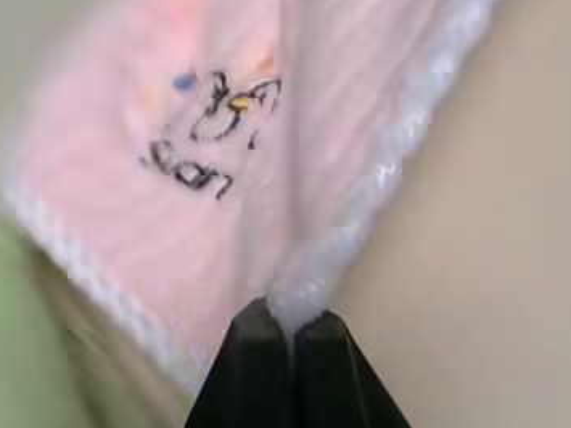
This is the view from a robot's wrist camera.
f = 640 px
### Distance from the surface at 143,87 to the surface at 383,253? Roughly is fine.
They're about 4 in apart.

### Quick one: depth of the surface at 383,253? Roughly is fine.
Somewhere near 8 in.

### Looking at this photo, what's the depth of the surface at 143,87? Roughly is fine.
About 8 in.

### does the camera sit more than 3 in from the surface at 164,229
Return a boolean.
true

